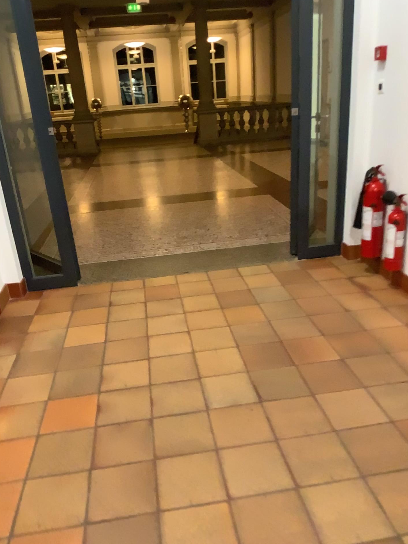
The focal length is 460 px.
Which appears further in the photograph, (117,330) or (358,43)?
(358,43)

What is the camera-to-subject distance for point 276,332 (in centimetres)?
269

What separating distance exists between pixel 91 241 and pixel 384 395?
10.6ft

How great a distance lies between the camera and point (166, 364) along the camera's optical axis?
8.05ft

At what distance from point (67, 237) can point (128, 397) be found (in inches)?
60.9

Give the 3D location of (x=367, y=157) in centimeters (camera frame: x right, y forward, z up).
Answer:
(119, 331, 83)

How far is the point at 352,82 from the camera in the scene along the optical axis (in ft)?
10.7

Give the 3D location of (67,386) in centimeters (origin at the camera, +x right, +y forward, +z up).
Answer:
(-69, 233, -58)

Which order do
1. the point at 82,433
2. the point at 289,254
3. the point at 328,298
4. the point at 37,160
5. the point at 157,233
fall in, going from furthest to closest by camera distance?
the point at 157,233
the point at 289,254
the point at 37,160
the point at 328,298
the point at 82,433

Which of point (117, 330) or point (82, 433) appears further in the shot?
point (117, 330)

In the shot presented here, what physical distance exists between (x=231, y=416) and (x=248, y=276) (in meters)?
1.60

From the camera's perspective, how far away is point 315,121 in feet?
13.5

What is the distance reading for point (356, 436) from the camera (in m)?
1.88

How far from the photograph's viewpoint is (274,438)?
1899 millimetres

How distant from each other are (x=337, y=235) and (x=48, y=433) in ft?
8.74

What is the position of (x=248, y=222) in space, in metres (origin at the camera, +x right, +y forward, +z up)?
(0.47, 4.79, 0.52)

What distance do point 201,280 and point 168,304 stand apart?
435 mm

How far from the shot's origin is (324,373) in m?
2.29

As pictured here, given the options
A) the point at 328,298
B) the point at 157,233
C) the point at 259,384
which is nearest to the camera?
the point at 259,384

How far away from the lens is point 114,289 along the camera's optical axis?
3434 mm

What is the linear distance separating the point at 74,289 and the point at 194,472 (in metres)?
2.06

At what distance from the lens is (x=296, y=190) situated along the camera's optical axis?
4029mm

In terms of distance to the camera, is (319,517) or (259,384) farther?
(259,384)
